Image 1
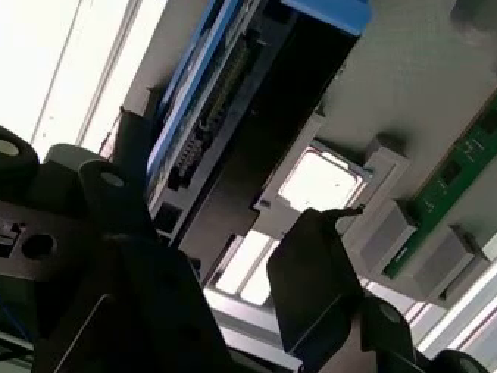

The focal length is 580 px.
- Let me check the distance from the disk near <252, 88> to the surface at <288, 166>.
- around 16 cm
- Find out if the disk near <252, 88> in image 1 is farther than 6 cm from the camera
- yes
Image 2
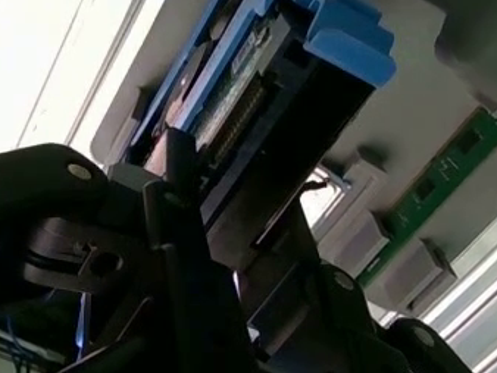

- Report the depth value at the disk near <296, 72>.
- around 13 cm
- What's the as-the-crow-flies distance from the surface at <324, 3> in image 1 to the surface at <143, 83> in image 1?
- around 17 cm
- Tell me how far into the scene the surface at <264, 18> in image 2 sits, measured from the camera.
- around 15 cm
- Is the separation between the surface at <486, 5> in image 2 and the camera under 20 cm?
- yes
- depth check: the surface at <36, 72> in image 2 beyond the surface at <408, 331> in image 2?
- yes
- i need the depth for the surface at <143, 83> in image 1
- around 27 cm
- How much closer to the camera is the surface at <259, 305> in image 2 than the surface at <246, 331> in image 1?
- 23 cm
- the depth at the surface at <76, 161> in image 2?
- around 11 cm
